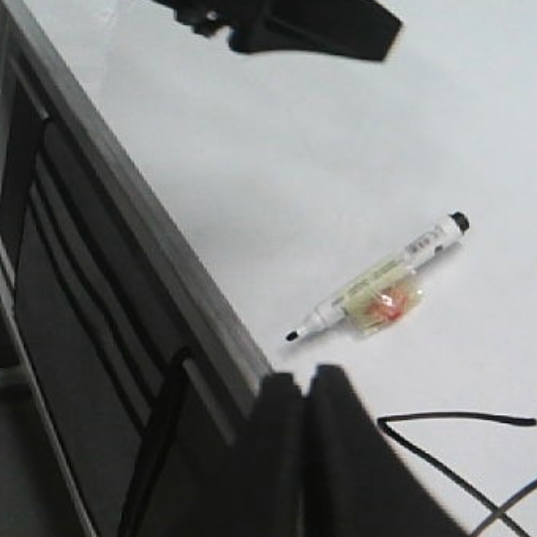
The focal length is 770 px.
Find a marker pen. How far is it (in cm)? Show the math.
Position in the image: (449, 232)
Edge pixels: (287, 341), (467, 218)
Apparent size = √((467 − 287)² + (341 − 218)²) = 218 px
Actual size ≈ 13.7 cm
Distance from the camera = focal length × actual size ÷ apparent size = 770 × 13.7 ÷ 218 = 48.4 cm
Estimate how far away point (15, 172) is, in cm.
106.6
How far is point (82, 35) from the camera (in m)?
0.762
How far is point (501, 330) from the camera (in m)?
0.442
